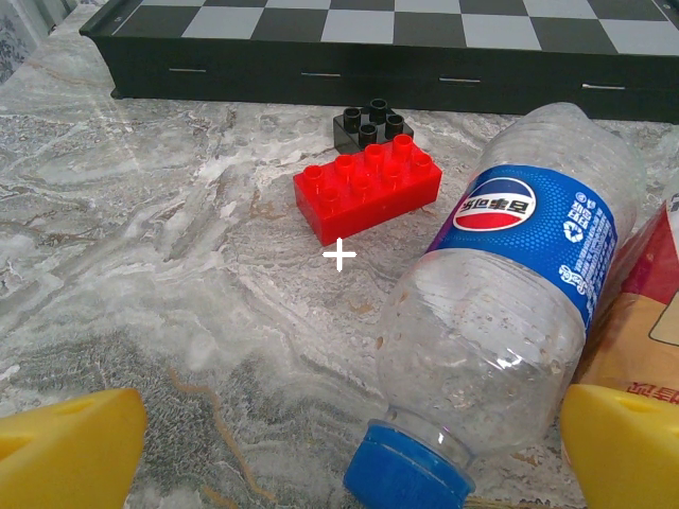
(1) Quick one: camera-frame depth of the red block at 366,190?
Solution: About 18.5 centimetres
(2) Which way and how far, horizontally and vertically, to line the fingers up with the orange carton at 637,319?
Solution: Right: 8.0 centimetres, up: 0.5 centimetres
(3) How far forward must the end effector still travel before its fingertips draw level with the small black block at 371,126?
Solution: About 14.9 centimetres
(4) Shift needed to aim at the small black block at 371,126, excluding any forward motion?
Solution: Right: 1.1 centimetres, up: 4.0 centimetres
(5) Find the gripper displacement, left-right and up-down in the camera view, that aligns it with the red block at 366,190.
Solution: Right: 0.7 centimetres, up: 1.8 centimetres
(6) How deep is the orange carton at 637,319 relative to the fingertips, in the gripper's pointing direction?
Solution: About 2.9 centimetres
